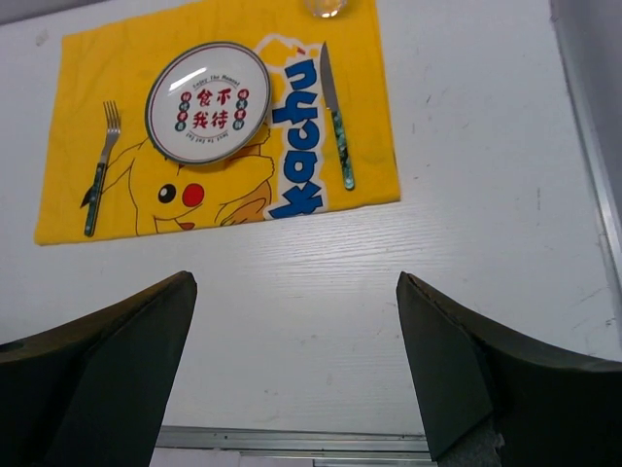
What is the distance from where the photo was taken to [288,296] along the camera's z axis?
483 mm

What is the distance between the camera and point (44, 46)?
0.69 metres

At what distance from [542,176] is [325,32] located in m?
0.36

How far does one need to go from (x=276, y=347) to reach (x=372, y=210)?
0.21m

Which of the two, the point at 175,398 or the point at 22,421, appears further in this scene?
the point at 175,398

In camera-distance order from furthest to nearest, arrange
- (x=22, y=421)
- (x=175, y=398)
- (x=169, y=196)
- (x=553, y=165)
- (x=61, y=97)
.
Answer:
(x=61, y=97) > (x=169, y=196) > (x=175, y=398) > (x=553, y=165) > (x=22, y=421)

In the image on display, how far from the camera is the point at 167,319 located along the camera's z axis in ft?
0.40

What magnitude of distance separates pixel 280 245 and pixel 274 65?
27.2cm

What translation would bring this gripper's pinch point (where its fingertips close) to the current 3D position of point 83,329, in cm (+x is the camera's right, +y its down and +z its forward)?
(-4.7, 0.4, -6.2)

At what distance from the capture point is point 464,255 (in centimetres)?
44.6

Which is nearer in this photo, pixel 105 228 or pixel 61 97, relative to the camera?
pixel 105 228

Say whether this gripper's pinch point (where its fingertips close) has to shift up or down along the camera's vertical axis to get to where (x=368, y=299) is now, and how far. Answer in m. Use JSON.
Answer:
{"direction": "down", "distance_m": 0.056}

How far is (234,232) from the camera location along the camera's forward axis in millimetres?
519

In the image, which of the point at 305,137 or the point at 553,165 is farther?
the point at 305,137

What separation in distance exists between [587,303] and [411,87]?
0.33m

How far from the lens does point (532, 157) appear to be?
1.491 ft

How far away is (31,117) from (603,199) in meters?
0.86

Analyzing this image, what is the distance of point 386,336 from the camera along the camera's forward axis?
446mm

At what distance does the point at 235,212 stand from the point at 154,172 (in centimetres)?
15.3

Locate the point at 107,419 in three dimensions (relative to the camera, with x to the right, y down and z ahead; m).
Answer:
(-0.047, 0.041, 0.087)

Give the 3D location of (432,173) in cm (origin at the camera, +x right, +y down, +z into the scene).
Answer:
(15.3, -8.2, 47.7)

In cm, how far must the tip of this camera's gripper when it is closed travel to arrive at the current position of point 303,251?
34.1

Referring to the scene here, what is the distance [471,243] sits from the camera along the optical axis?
17.61 inches

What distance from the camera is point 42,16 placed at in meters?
0.71

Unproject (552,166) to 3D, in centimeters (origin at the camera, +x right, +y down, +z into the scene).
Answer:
(28.6, -8.6, 44.7)

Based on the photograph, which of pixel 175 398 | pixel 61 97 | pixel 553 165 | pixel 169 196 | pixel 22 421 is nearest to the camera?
pixel 22 421

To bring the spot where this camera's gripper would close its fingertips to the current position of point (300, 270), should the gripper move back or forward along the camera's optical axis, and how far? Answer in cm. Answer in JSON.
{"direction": "forward", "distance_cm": 33.7}
